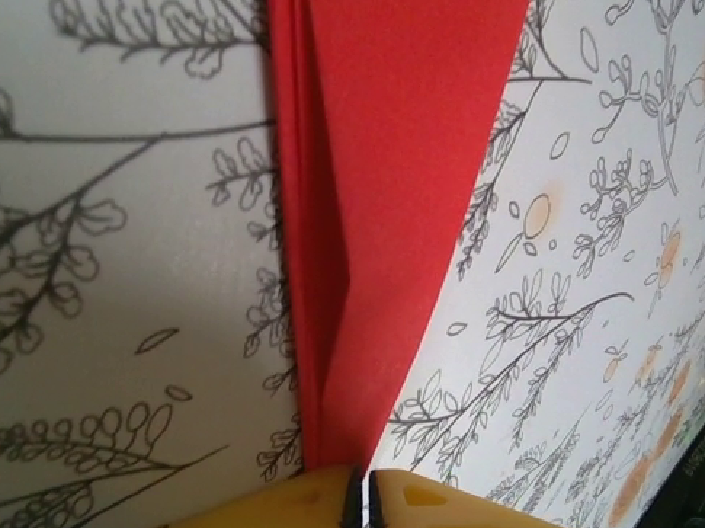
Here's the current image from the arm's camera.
Before grasping the red sheet at pixel (390, 153), what lateral and vertical alignment move is needed? -> The move is 3 mm to the right and 56 mm up.
